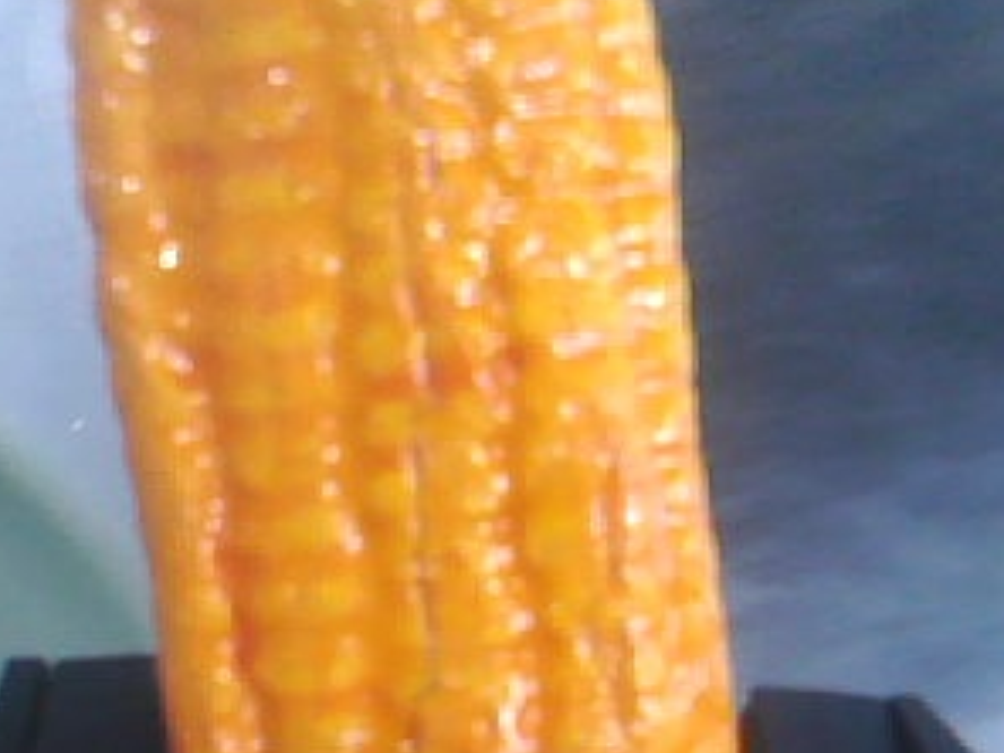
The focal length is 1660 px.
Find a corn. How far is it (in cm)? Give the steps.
Position in the image: (378, 140)
Edges: (144, 508), (698, 451)
Apparent size = √((698 − 144)² + (508 − 451)²) = 557 px
Actual size ≈ 3.3 cm
Depth = focal length × actual size ÷ apparent size = 1660 × 3.3 ÷ 557 = 9.8 cm
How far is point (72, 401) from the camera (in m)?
0.224
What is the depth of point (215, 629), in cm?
9.4
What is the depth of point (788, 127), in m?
0.219
